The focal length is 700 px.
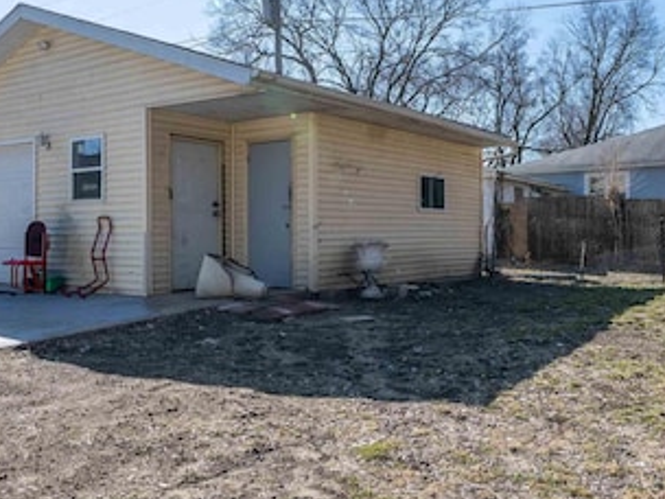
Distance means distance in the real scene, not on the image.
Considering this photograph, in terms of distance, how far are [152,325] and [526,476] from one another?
4983 millimetres

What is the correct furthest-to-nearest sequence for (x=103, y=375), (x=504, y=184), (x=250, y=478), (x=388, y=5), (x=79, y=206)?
(x=388, y=5)
(x=504, y=184)
(x=79, y=206)
(x=103, y=375)
(x=250, y=478)

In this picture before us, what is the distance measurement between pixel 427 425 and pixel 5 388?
3.03m

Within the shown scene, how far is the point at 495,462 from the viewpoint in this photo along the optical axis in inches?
128

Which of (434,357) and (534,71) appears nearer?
(434,357)

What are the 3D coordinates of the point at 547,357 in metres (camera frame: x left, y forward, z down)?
(-1.77, 5.64, 0.88)

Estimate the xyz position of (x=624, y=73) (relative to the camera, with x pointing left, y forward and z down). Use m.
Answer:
(-14.71, 33.97, -8.87)

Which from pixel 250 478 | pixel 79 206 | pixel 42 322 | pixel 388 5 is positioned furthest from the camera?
pixel 388 5

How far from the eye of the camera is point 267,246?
10085mm

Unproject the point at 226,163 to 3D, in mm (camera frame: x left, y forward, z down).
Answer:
(1536, 10297, -1277)

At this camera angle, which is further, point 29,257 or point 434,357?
point 29,257

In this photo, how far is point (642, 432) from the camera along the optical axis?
144 inches

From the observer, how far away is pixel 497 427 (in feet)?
12.5

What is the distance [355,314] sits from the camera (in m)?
8.15

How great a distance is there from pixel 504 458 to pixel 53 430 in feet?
8.08

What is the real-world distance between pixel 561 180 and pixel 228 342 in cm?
1929

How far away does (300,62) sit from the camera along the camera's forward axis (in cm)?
2909

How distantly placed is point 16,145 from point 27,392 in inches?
272

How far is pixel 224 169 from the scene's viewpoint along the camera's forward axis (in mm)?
10302

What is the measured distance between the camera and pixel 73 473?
3307mm

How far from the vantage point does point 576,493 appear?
286 cm

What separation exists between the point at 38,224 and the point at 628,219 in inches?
468

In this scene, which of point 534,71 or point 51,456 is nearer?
point 51,456
